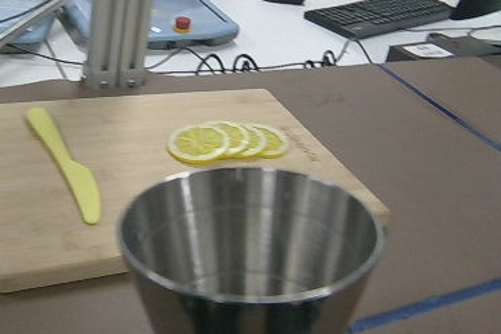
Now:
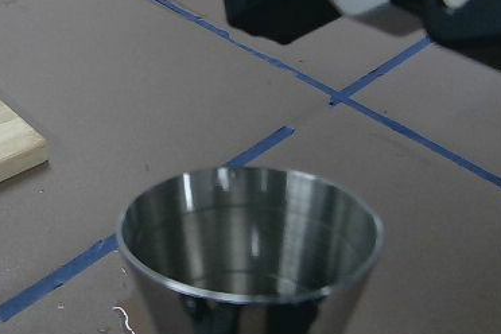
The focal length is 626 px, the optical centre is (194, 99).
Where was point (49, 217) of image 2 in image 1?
[391, 267]
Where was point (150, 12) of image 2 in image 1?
[454, 132]
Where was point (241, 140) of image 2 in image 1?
out of view
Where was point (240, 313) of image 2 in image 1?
on the gripper
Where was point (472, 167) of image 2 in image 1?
out of view
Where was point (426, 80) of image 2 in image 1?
out of view
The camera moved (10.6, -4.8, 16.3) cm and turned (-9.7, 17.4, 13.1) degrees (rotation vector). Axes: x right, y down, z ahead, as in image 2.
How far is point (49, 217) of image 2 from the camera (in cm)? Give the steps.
In image 1: (391, 267)
Lens distortion: small
Without the rotation = (391, 267) rotated by (9.7, -17.4, -13.1) degrees = (212, 128)
Shift in x = 212 - 49 = 163 px
Pixels from centre = 212 - 194 = 18 px
Depth = (focal length × move right - pixels from centre × move ahead) / shift = (626 × 10.6 - 18 × 16.3) / 163 = (6635.6 - 293.4) / 163 = 6342.2 / 163 = 38.9 cm
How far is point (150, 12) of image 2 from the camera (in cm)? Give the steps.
In image 1: (454, 132)
Lens distortion: small
Without the rotation = (454, 132) rotated by (9.7, -17.4, -13.1) degrees = (242, -8)
Shift in x = 242 - 150 = 92 px
Pixels from centre = 242 - 194 = 48 px
Depth = (focal length × move right - pixels from centre × move ahead) / shift = (626 × 10.6 - 48 × 16.3) / 92 = (6635.6 - 782.4) / 92 = 5853.2 / 92 = 63.6 cm
